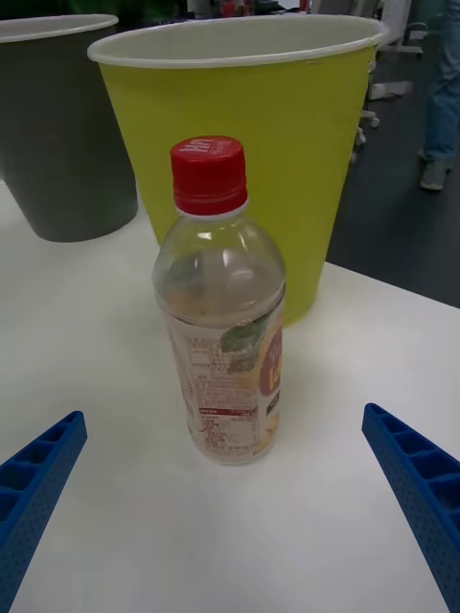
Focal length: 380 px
Q: Tell me the width of the plastic bottle in the real world. Use a full sentence.
A: Width-wise, the plastic bottle comes in at 0.062 metres.
Q: Depth to the green bin seen at [241, 116], please. Use a full sentence.
A: From where the picture was taken, the green bin seen at [241, 116] is about 0.215 metres away.
Q: Report the depth value at the plastic bottle. Use a full sentence.
A: From the lens, the plastic bottle is about 0.170 metres away.
